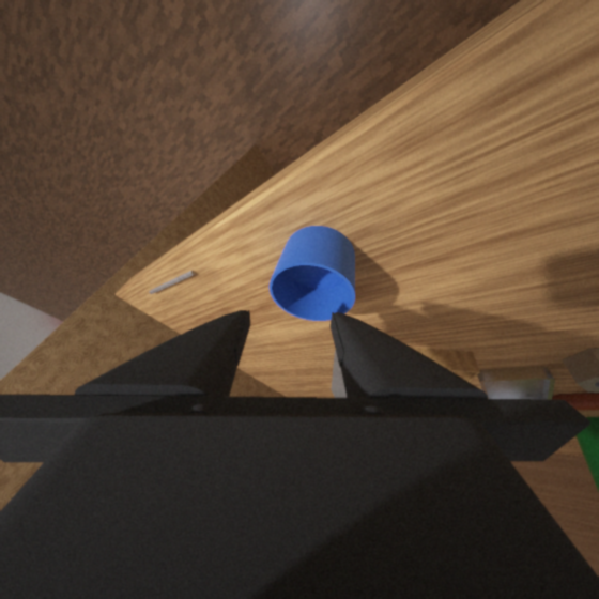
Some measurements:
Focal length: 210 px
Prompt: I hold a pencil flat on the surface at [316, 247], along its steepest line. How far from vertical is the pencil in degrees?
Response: 2

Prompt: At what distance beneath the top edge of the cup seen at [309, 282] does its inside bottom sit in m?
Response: 0.03

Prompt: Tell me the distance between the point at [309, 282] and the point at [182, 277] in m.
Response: 0.12

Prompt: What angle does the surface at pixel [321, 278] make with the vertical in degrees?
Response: 90

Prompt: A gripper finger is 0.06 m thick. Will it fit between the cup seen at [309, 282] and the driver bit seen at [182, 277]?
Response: yes

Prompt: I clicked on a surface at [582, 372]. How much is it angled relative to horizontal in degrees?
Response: 90

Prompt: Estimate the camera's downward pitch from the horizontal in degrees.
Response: 39

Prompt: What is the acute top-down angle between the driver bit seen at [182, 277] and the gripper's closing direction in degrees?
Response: 34

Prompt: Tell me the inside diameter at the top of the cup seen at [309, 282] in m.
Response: 0.05

